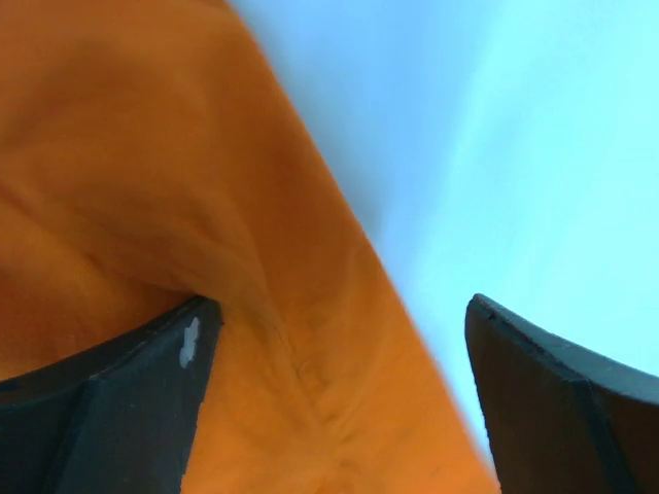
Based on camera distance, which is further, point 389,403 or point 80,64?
point 389,403

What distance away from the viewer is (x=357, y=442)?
0.610ft

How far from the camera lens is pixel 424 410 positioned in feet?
0.642

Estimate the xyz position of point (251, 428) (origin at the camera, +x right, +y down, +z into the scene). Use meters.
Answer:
(-0.029, 0.067, 0.165)

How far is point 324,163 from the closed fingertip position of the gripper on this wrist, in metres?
0.048

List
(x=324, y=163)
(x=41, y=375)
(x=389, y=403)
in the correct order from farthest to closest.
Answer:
1. (x=389, y=403)
2. (x=324, y=163)
3. (x=41, y=375)

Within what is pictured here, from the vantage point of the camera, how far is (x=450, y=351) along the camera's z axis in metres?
0.212

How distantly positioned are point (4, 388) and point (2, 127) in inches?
2.67

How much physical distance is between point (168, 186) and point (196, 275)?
0.095 ft

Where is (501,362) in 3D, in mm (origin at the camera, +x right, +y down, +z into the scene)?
(44, 29, 112)

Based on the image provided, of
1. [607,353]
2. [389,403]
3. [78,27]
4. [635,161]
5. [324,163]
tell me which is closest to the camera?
[78,27]

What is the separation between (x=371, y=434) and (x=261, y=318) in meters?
0.077

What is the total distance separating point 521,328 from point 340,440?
0.104 metres

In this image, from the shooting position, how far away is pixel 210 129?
0.128 m

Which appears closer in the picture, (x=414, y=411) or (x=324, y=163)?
(x=324, y=163)

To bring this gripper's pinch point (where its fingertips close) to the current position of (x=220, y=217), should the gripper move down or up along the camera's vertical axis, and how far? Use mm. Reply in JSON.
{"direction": "up", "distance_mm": 28}

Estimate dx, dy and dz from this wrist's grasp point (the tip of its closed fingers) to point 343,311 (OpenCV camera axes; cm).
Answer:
(0.3, 0.4, 1.4)

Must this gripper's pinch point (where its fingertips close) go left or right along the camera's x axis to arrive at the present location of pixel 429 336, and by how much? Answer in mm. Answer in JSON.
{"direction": "right", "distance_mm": 43}

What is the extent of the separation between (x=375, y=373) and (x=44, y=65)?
0.147 metres

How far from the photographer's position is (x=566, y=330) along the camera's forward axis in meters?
0.250

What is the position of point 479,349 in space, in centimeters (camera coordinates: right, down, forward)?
(4.4, 3.0, 13.0)

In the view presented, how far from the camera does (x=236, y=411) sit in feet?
0.526

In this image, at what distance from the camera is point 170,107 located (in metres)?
0.121

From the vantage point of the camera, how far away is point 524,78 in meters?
0.173

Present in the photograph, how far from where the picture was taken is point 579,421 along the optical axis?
75mm

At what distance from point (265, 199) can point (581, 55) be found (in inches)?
5.75

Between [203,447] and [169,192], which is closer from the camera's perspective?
[169,192]
